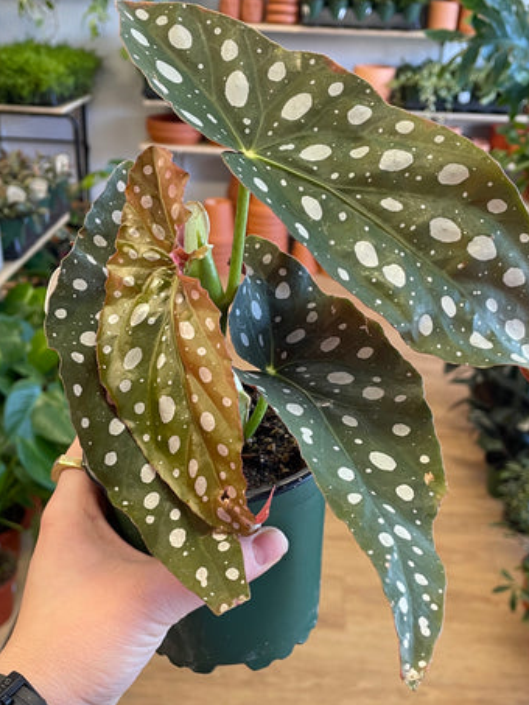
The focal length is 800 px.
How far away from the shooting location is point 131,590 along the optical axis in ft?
2.19

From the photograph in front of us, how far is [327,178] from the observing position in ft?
1.86

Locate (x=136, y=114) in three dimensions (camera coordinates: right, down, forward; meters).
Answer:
(-0.73, -1.36, 4.61)

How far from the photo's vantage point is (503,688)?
1.94 m

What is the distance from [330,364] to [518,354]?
0.68ft

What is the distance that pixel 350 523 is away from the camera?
1.74ft

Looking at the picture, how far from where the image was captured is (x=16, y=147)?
467 centimetres

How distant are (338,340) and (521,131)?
8.09 ft

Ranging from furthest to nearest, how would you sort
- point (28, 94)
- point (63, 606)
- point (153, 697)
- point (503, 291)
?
point (28, 94) > point (153, 697) > point (63, 606) > point (503, 291)

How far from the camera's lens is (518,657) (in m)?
2.05

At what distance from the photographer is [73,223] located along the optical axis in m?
3.52

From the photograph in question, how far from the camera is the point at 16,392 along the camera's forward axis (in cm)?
179

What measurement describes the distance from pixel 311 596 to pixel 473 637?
148 centimetres

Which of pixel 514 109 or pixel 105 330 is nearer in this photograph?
pixel 105 330

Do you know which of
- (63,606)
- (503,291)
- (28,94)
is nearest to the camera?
(503,291)

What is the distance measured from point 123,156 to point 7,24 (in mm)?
928

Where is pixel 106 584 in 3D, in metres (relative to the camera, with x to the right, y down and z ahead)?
(-0.14, 0.20, 0.68)

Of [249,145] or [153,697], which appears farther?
[153,697]

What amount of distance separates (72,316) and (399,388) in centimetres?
27

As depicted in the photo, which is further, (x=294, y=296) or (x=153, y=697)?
(x=153, y=697)

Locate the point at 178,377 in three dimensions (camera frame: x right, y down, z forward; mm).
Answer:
(-60, 17, 556)

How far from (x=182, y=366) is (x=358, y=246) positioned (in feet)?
0.47

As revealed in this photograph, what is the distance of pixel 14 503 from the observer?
2.19 meters
